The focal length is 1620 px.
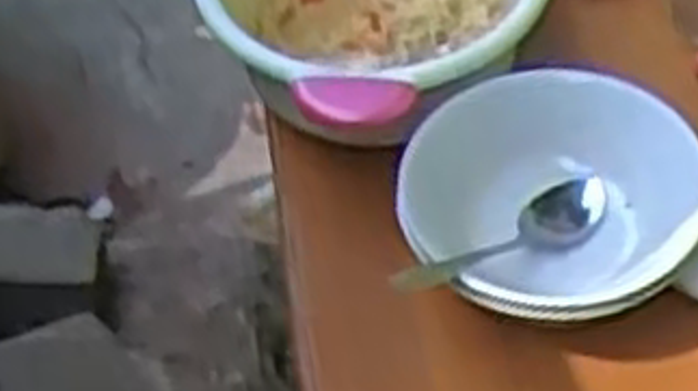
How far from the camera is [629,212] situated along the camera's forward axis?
837 millimetres

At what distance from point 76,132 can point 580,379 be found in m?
0.844

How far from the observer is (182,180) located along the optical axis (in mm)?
1550

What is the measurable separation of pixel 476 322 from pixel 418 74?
14.1 cm

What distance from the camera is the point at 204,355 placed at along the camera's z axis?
1.309 metres

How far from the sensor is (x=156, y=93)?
159.9cm

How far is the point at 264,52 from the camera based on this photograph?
859 millimetres

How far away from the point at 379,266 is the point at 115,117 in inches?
31.14

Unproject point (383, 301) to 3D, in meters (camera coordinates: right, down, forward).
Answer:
(0.017, 0.051, 0.784)

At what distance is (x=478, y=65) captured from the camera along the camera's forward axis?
0.865 m

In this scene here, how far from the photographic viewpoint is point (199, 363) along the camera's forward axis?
1300mm

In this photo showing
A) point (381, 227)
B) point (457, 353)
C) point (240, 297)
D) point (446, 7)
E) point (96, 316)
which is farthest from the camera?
point (240, 297)

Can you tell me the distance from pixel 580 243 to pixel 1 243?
1.984 feet

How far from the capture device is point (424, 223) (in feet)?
2.697

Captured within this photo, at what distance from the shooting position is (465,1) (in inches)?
37.86

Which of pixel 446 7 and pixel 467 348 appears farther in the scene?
pixel 446 7

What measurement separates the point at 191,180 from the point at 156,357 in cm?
30.1

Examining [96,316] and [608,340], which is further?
[96,316]

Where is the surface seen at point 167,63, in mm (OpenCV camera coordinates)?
(-177, -129, 1609)

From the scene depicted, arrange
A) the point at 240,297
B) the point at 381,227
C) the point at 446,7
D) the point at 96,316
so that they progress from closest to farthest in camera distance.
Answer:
the point at 381,227, the point at 446,7, the point at 96,316, the point at 240,297

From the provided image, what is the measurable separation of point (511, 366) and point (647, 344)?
3.06 inches

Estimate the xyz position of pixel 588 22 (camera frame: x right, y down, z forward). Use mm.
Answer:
(141, -102, 951)

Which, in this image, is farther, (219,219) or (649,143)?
(219,219)
